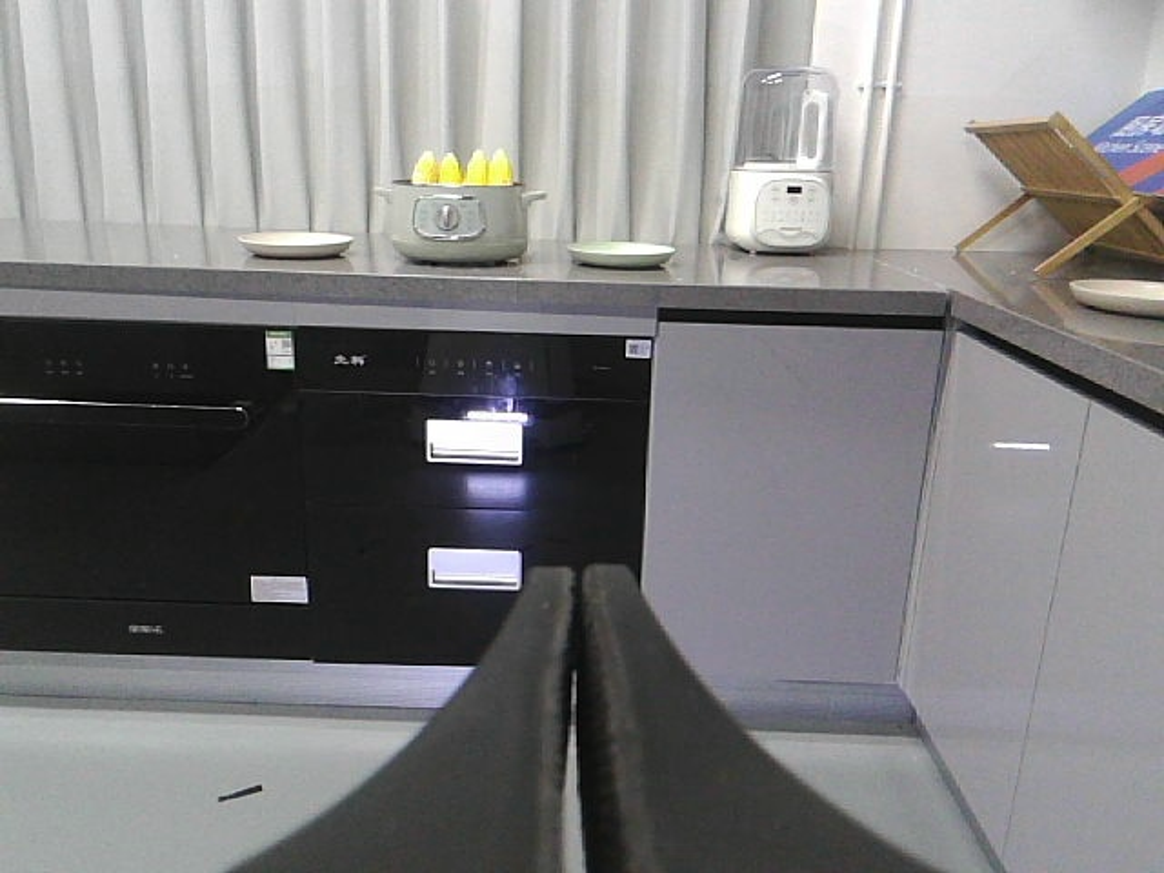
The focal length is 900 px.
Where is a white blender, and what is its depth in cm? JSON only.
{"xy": [782, 164], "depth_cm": 183.7}
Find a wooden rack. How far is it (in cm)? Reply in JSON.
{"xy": [1064, 182], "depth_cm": 170.5}
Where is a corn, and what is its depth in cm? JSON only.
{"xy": [451, 171], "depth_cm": 165.8}
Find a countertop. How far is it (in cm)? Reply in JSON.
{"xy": [546, 273], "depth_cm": 149.9}
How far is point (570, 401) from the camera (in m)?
1.498
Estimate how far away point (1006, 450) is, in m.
1.231
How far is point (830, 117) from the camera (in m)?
1.799
